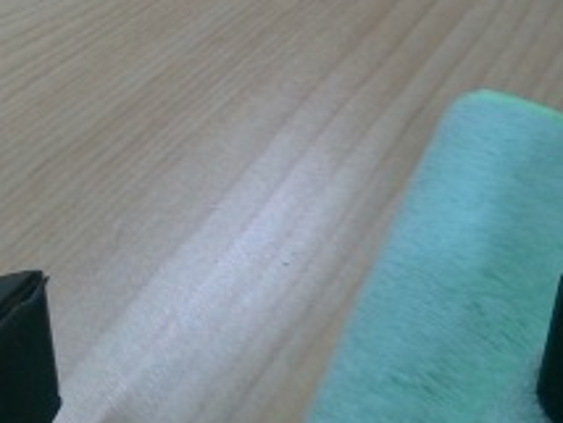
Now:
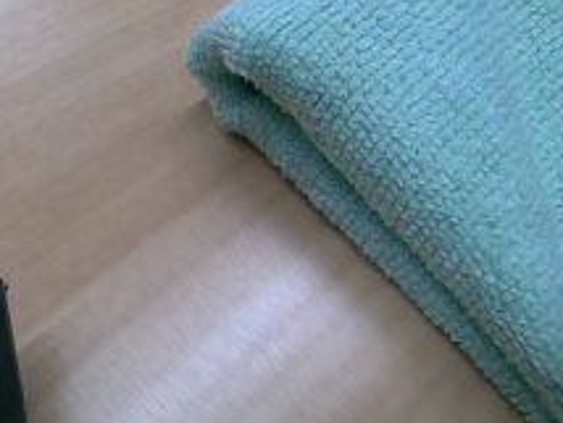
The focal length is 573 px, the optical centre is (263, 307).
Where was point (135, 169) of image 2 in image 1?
hidden
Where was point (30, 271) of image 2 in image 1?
out of view
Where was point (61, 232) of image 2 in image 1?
out of view
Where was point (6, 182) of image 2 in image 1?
out of view
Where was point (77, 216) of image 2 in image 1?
out of view
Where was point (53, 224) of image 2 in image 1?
out of view
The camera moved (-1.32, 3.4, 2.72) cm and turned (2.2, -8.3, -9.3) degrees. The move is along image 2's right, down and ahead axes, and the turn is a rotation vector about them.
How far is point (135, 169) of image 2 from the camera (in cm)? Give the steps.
Match in image 1: hidden, so can't triangulate
Depth by eye ≈ 11.5 cm
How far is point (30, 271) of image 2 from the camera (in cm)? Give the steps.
Match in image 1: out of view, so can't triangulate
Depth by eye ≈ 10.5 cm
